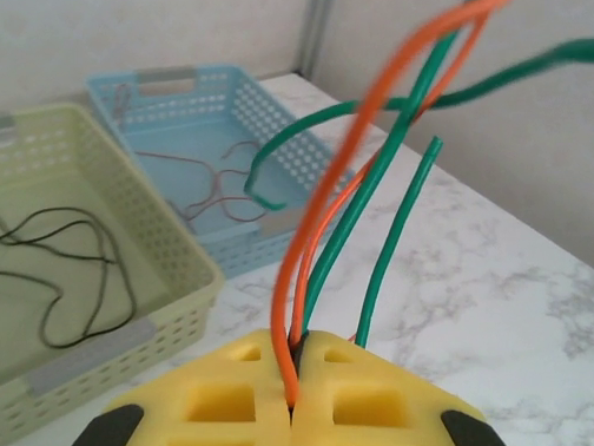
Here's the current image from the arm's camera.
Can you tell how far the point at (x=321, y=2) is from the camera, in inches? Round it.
32 in
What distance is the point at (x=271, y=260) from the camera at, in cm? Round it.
48 cm
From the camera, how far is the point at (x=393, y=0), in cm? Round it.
74 cm
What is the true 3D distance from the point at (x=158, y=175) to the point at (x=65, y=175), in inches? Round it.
4 in
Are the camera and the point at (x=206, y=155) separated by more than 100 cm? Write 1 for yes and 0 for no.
0
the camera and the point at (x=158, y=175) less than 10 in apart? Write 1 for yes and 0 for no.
0
